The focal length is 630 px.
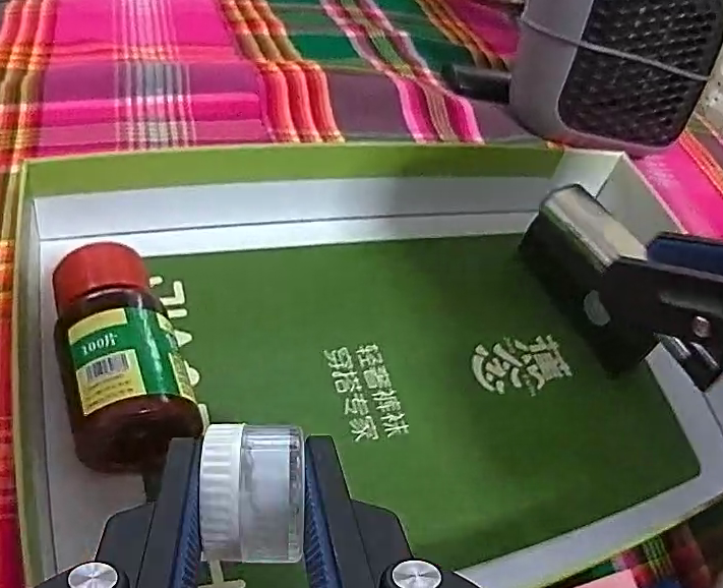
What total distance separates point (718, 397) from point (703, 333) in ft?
0.31

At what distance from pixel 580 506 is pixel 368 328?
0.09 meters

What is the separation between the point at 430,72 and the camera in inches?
13.13

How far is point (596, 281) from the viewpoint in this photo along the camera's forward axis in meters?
0.21

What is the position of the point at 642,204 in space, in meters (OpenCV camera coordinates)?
(0.123, -0.037, 0.251)

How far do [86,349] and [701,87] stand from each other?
1.051ft

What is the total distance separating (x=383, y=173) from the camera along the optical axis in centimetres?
21.8

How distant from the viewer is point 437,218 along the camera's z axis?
242mm

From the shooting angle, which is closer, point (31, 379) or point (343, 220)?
point (31, 379)

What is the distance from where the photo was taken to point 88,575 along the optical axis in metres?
0.07

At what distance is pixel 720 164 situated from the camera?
0.38 meters

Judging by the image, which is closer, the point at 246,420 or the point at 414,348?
the point at 246,420

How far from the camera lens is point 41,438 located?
0.14 meters

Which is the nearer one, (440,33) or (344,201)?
(344,201)

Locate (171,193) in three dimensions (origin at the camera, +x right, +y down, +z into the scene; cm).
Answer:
(-6.0, -3.2, 19.1)

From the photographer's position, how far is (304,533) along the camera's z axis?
104 mm

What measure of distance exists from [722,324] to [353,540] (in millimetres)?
110
